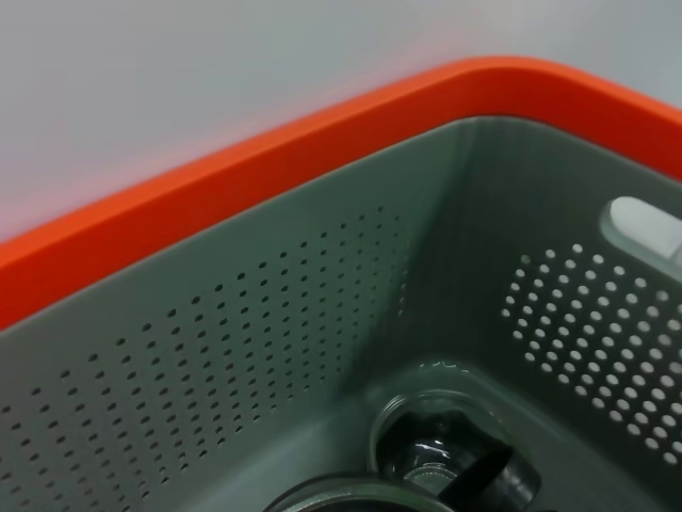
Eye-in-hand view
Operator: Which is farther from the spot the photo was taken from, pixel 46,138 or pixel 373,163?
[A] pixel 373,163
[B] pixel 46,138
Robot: A
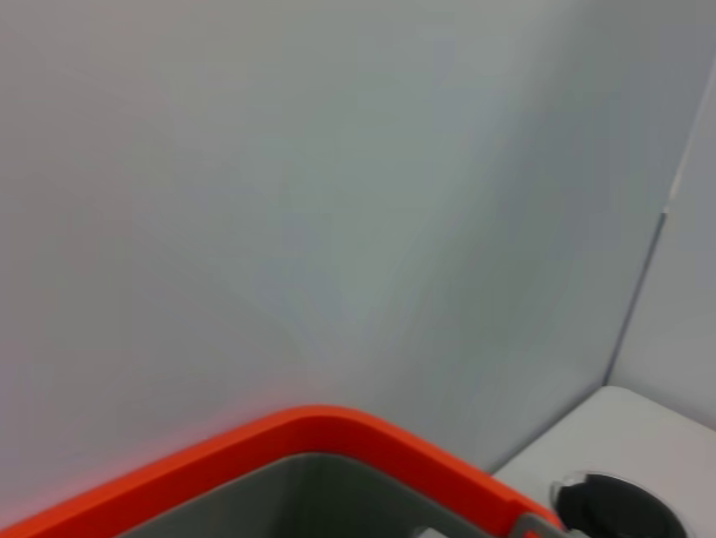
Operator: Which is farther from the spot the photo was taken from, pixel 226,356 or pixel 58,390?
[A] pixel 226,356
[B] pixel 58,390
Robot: A
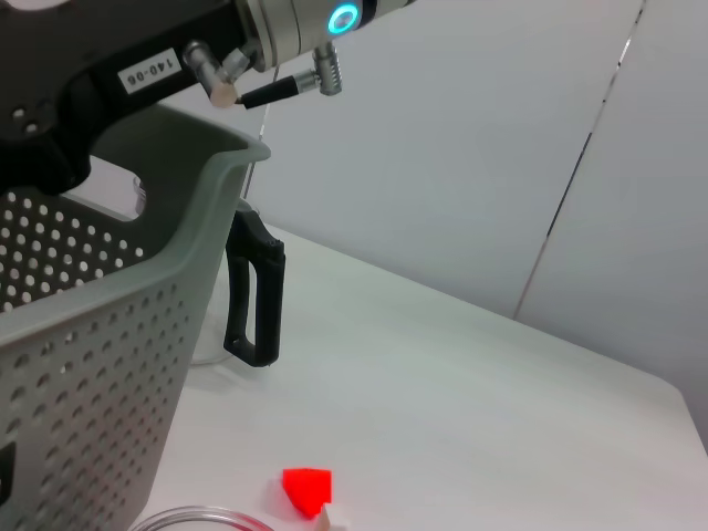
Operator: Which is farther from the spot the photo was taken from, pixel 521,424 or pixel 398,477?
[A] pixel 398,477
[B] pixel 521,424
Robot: B
